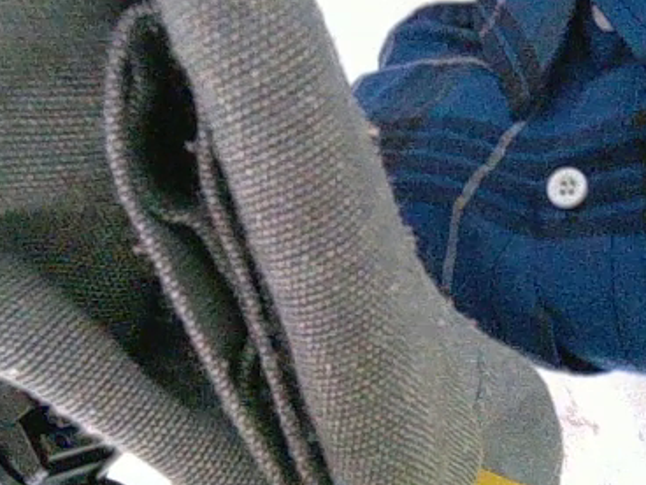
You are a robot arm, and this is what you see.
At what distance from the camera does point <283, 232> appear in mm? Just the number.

54

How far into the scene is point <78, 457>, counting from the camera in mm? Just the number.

274

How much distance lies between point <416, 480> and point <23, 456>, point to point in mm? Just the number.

252

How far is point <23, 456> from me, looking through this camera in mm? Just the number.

273

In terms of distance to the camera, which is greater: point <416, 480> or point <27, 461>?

point <27, 461>

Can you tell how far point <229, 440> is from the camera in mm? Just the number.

61

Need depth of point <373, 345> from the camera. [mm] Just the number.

57

